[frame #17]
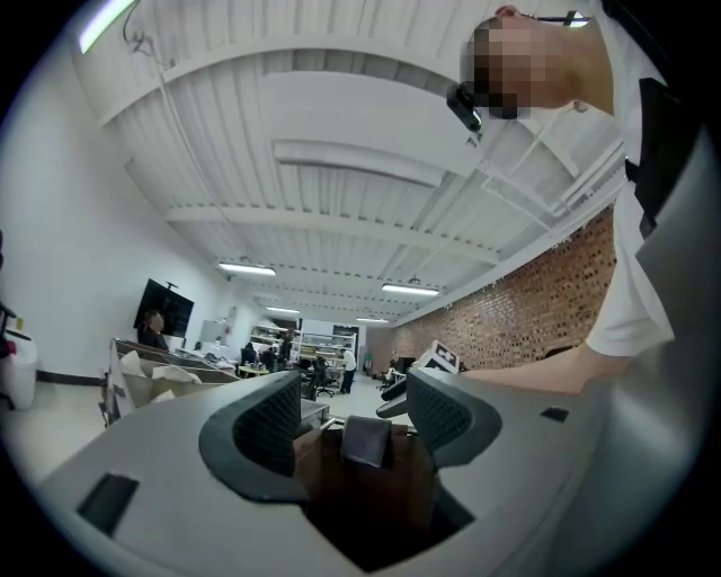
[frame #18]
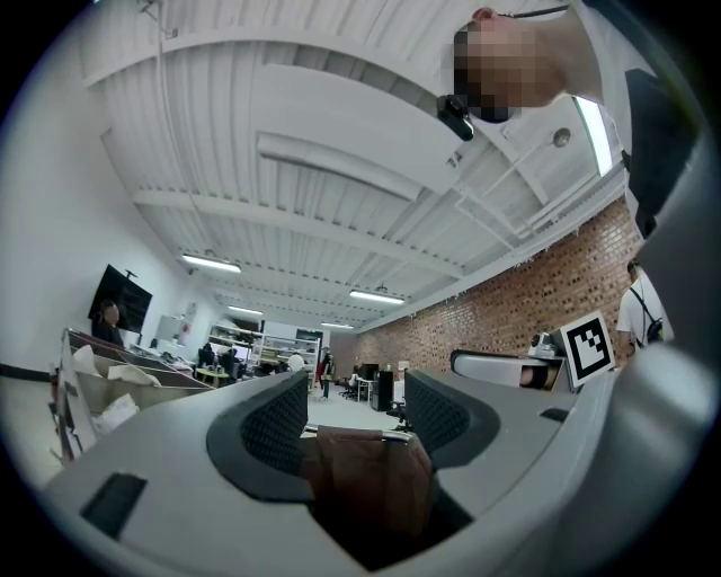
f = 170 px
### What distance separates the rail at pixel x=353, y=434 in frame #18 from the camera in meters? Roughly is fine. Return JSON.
{"result_m": 0.4}

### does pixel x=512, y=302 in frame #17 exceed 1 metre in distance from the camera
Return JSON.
{"result": true}

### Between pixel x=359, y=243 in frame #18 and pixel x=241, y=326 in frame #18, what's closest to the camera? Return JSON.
{"result": "pixel x=359, y=243 in frame #18"}

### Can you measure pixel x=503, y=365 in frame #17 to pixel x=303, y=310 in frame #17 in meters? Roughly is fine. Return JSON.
{"result_m": 5.1}

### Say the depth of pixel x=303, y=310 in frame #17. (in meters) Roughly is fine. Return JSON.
{"result_m": 5.1}

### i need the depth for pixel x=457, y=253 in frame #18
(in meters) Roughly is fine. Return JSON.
{"result_m": 2.6}

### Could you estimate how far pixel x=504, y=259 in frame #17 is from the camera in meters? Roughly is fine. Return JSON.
{"result_m": 2.5}

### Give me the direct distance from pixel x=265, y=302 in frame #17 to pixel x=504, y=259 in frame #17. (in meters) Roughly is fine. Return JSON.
{"result_m": 6.1}

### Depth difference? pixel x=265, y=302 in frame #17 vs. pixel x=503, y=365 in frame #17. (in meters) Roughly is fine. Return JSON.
{"result_m": 2.8}

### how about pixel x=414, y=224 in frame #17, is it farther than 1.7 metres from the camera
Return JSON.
{"result": true}

